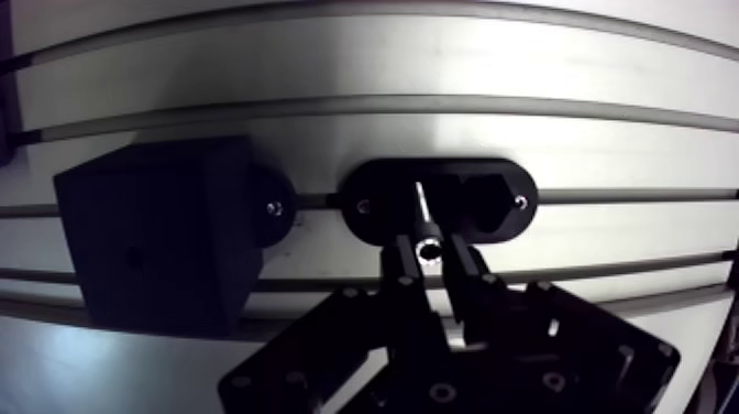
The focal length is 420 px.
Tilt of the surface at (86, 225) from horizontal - 2°
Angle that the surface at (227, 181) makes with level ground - 90°
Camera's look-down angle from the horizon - 71°
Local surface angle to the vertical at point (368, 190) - 78°
